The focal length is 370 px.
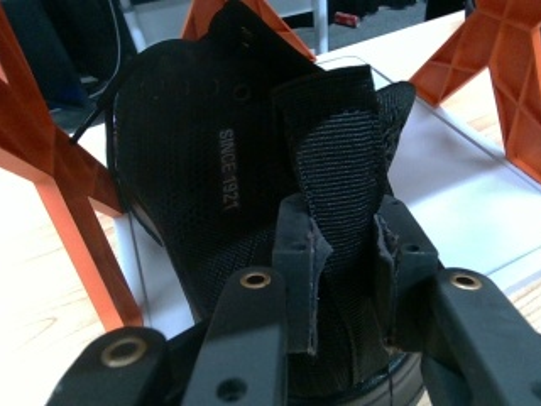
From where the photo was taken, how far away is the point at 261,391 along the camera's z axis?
5.0 centimetres

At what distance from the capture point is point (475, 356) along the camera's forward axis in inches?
1.96

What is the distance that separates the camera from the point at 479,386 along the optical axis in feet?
0.16

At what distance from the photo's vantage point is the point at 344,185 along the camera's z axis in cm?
9.3

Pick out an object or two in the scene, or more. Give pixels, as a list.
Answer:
- black shoe [222,178]
- orange legs [54,178]

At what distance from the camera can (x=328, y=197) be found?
0.306ft
